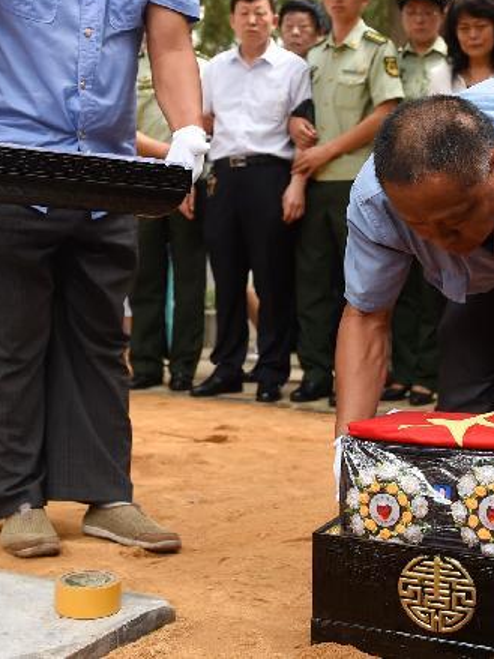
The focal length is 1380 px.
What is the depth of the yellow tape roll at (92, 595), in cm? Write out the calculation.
Endpoints: (53, 595), (122, 595)
True size ≈ 15.2 cm
Size in pixels = 122 - 53 = 69 px
Depth = focal length × true size / size in pixels = 1380 × 15.2 / 69 = 304.0 cm
